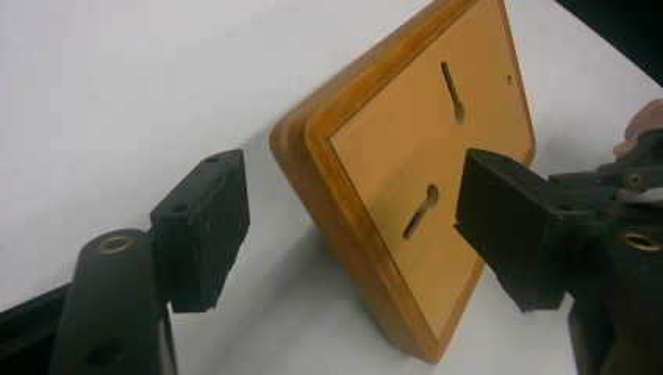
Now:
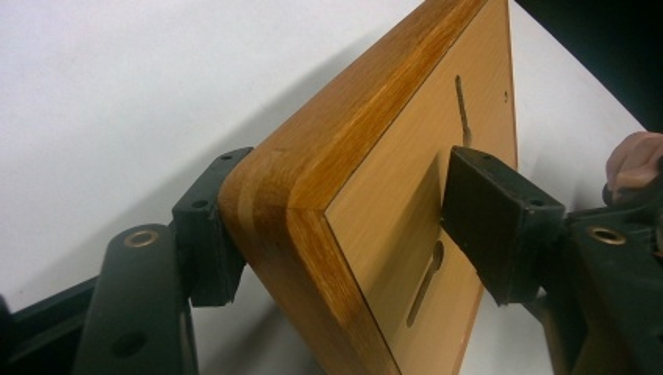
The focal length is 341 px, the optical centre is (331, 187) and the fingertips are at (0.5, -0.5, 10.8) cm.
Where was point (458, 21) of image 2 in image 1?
[441, 21]
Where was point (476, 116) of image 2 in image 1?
[469, 93]
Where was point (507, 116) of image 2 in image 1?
[513, 96]
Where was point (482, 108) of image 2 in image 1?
[477, 87]
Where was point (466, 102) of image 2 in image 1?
[456, 81]
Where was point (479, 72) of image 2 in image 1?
[470, 58]
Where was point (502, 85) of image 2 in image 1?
[503, 70]
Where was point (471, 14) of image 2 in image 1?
[456, 15]
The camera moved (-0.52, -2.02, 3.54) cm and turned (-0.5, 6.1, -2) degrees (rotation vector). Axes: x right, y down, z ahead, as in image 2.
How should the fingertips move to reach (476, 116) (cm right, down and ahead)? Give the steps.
In image 1: (469, 93)
Lens distortion: small
Without the rotation = (469, 93) rotated by (0.5, -6.1, 2) degrees = (432, 97)
Parallax in x = 432 - 476 = -44 px
Pixels from centre = 432 - 331 = 101 px
Depth = (focal length × move right - pixels from centre × move ahead) / parallax = (341 × (-0.52) - 101 × 3.54) / (-44) = (-177.32 - 357.54) / (-44) = -534.86 / (-44) = 12.2 cm
Right of the camera = (x - centre x) × depth / focal length = (476 - 331) × 12.2 / 341 = 5.2 cm
Down from the camera = (y - centre y) × depth / focal length = (116 - 187) × 12.2 / 341 = -2.5 cm
Offset = (right, down, depth) - fingertips = (5.2, -2.5, 12.2) - (0.5, -0.5, 10.8) = (4.7, -2.0, 1.4) cm
Between the fingers? no
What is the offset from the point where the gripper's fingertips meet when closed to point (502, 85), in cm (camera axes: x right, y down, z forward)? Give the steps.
In image 1: (503, 70)
Lens distortion: small
Without the rotation = (503, 70) rotated by (0.5, -6.1, 2) degrees = (464, 77)
Parallax in x = 464 - 502 = -38 px
Pixels from centre = 464 - 331 = 133 px
Depth = (focal length × move right - pixels from centre × move ahead) / parallax = (341 × (-0.52) - 133 × 3.54) / (-38) = (-177.32 - 470.82) / (-38) = -648.14 / (-38) = 17.1 cm
Right of the camera ≈ 8.7 cm
Down from the camera ≈ -5.2 cm
Offset = (right, down, depth) - fingertips = (8.7, -5.2, 17.1) - (0.5, -0.5, 10.8) = (8.2, -4.7, 6.3) cm
Between the fingers? no
